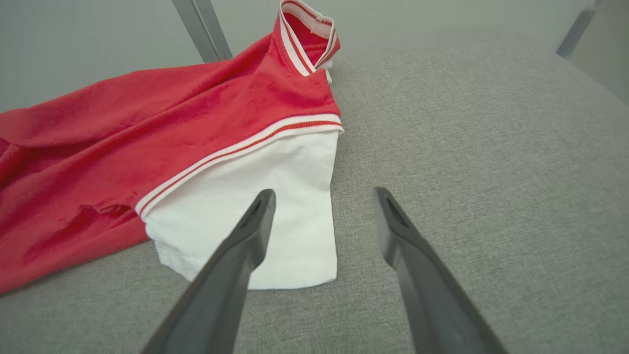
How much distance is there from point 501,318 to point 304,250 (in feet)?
0.404

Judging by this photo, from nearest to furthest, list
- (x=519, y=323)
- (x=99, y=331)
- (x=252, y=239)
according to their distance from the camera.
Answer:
(x=252, y=239)
(x=519, y=323)
(x=99, y=331)

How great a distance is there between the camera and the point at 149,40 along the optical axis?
1.787ft

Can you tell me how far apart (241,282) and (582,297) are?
19.9 cm

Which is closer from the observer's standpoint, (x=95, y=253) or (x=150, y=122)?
(x=95, y=253)

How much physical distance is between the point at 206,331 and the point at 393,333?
0.404 ft

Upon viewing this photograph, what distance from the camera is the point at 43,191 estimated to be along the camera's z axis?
0.200m

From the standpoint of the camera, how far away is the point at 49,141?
0.640 ft

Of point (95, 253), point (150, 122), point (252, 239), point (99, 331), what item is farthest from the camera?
point (150, 122)

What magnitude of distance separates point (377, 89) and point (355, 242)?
172 millimetres

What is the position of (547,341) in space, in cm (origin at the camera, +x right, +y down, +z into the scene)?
(13.1, 9.3, 12.7)

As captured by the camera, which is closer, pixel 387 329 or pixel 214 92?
pixel 387 329

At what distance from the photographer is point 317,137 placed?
0.173 metres

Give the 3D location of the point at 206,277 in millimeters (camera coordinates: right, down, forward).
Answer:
(-29, 28, 66)

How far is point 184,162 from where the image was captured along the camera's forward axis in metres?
0.183

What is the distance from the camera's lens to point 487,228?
165 mm

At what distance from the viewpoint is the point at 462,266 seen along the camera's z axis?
15.3cm

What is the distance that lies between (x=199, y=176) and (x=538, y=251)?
23.2 cm

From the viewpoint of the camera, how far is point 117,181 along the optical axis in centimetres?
20.3

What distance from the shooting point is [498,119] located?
22.0 cm

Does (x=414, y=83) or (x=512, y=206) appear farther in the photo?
(x=414, y=83)

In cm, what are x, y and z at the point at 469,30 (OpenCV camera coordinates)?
(21.5, -20.0, 32.7)

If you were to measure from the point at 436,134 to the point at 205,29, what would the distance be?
0.572 meters
